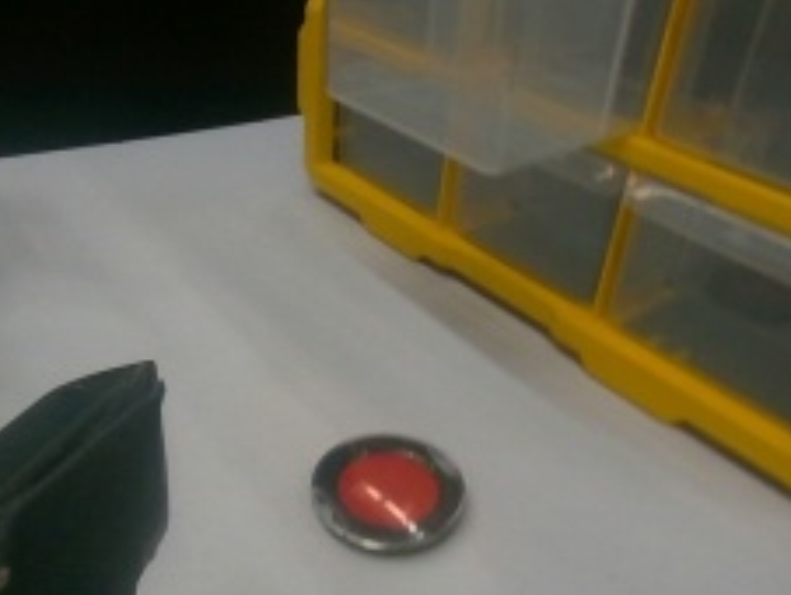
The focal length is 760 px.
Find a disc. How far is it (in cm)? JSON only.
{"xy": [386, 495], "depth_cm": 30.0}
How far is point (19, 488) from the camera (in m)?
0.066
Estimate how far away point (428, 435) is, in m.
0.343
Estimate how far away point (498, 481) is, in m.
0.323
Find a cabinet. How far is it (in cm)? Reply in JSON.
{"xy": [740, 166], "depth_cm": 30.6}
